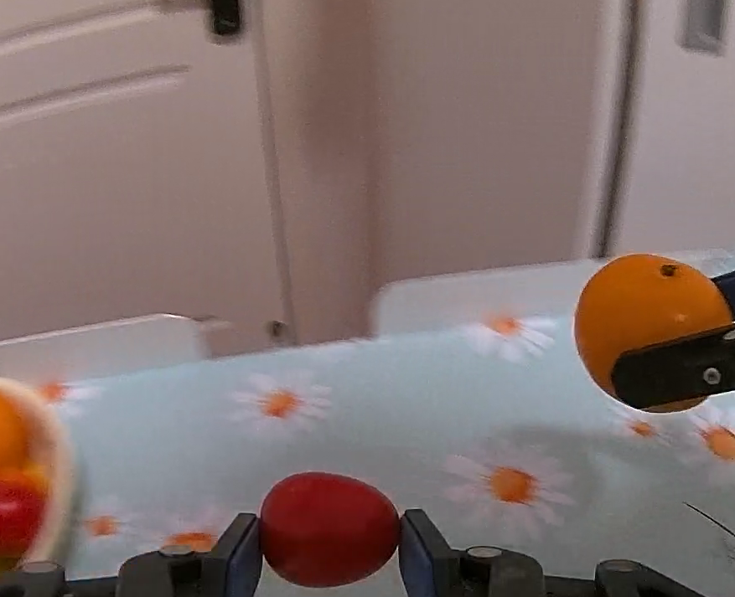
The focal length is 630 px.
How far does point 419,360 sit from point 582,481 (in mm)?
120

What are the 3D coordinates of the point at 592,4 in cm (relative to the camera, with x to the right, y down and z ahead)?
(15.8, -21.2, 38.7)

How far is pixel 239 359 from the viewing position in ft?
1.185

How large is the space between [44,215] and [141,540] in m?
1.063

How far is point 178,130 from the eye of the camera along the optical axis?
1111mm

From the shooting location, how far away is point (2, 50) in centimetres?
94.0

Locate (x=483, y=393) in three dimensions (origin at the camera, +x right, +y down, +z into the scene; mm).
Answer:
(64, 52, 337)

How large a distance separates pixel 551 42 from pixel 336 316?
101.9 centimetres

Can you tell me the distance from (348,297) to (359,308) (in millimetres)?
41

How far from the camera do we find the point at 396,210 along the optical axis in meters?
1.070

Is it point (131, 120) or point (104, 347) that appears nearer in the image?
point (104, 347)

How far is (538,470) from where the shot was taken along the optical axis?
29.0 centimetres

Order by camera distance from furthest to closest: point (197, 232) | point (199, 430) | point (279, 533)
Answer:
point (197, 232)
point (199, 430)
point (279, 533)

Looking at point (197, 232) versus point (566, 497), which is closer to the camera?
point (566, 497)

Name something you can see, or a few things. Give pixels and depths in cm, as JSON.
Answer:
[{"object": "bowl", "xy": [62, 470], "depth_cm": 24.5}, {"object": "daisy-print tablecloth", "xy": [339, 411], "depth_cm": 32.7}, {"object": "small red fruit", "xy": [328, 528], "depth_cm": 13.4}, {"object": "orange", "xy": [644, 319], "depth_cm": 19.2}]

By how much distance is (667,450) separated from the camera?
0.974ft

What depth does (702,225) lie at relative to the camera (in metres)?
0.484

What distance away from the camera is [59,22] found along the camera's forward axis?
94.7 centimetres
